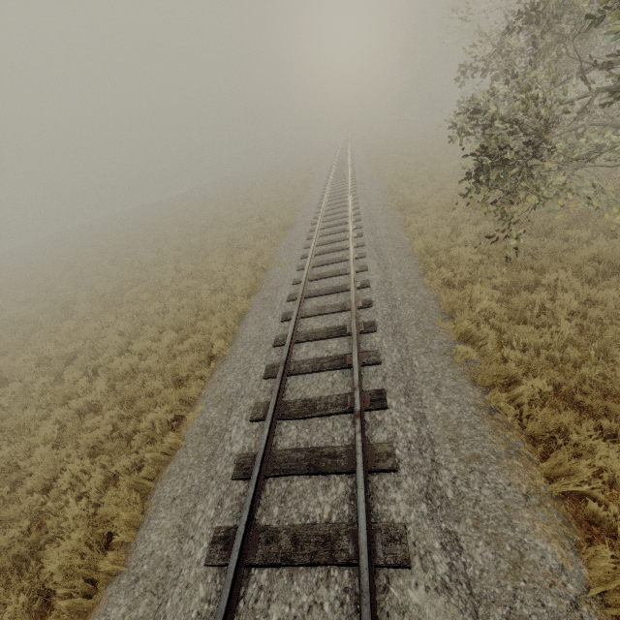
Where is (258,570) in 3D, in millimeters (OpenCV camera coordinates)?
(-620, 3110, 3707)

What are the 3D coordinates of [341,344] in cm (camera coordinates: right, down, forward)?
(70, 77, 694)

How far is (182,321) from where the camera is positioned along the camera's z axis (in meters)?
11.3

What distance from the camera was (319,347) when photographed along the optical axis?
7.07 metres

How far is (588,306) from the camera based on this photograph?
6.60 m

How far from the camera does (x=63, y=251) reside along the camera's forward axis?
109 ft

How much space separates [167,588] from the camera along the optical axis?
12.8 ft

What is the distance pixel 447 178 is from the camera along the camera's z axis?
667 inches

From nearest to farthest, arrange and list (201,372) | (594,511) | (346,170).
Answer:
(594,511) < (201,372) < (346,170)

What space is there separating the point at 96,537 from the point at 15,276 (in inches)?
1272

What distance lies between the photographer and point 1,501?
6176mm

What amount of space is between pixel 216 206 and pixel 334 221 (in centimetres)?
2107

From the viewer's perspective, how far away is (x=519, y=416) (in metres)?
5.14

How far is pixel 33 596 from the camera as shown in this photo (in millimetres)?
4559

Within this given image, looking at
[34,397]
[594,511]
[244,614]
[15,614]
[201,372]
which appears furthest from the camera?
[34,397]

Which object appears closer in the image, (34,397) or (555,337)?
(555,337)

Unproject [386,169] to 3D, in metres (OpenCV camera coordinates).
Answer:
(5.98, -11.09, 24.39)

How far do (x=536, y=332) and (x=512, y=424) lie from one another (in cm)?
232

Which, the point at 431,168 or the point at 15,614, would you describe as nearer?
the point at 15,614

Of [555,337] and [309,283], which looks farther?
[309,283]

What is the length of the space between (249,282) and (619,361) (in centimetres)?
951
